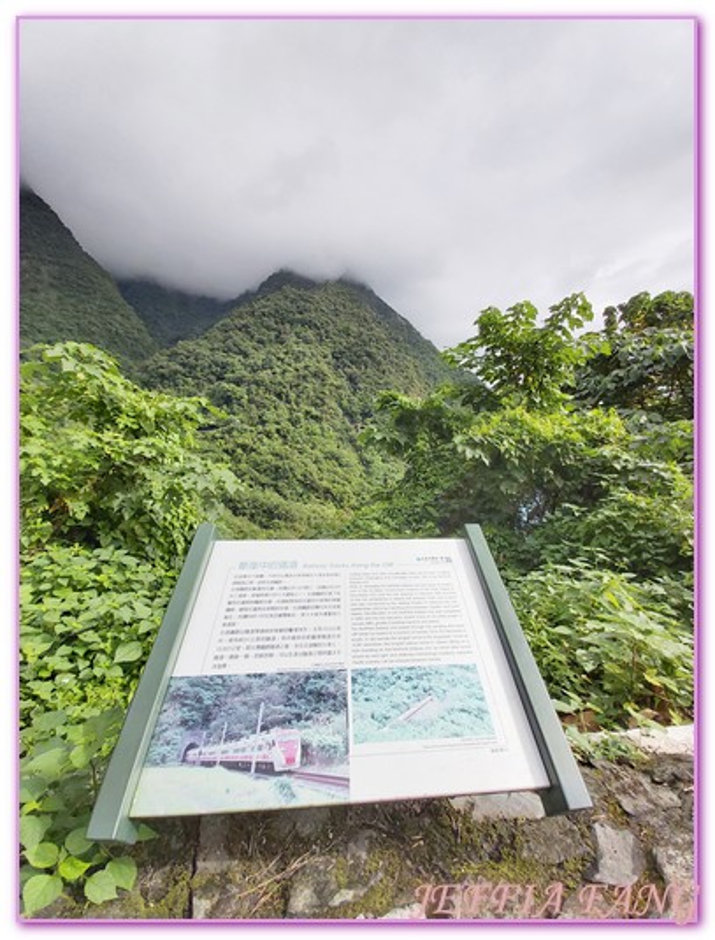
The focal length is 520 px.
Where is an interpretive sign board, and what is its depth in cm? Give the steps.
Location: (334, 684)
Endpoints: (130, 708), (534, 666)
Span in the image = sqrt((534 - 130)**2 + (708 - 666)**2) = 406 px
Actual span ~ 80.5 cm
Distance = focal length * actual span / span in the image = 520 * 80.5 / 406 = 103.1 cm
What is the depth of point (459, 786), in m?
0.90
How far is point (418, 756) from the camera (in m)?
0.93
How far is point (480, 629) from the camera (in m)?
1.16
